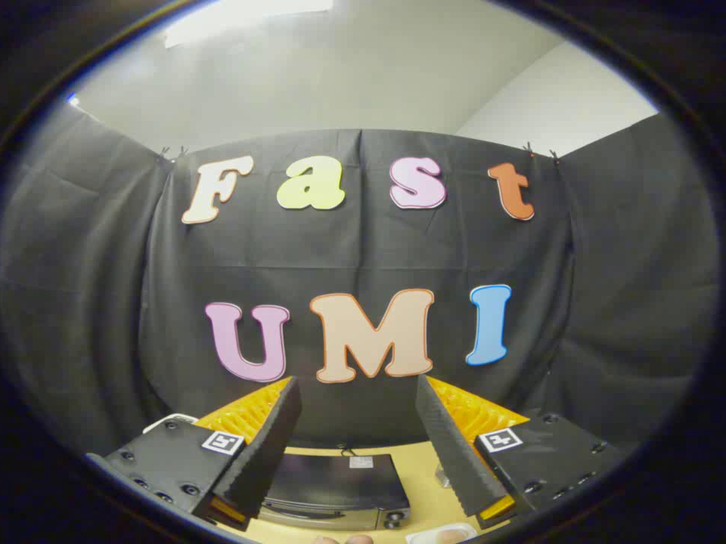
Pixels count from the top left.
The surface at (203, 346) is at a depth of 0.663 m.
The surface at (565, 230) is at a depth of 0.755 m.
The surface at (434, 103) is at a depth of 1.672 m.
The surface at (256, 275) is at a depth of 0.705 m.
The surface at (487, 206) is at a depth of 0.760 m.
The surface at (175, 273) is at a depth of 0.706 m.
